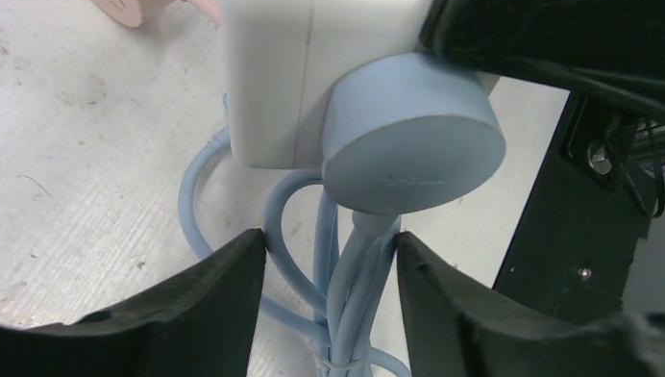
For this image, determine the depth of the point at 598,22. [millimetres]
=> 64 mm.
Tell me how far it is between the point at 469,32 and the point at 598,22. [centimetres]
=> 2.1 cm.
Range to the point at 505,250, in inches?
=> 12.9 in.
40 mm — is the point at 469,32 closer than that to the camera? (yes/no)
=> No.
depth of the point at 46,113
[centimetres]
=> 23.1 cm.
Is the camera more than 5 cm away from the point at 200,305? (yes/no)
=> Yes.
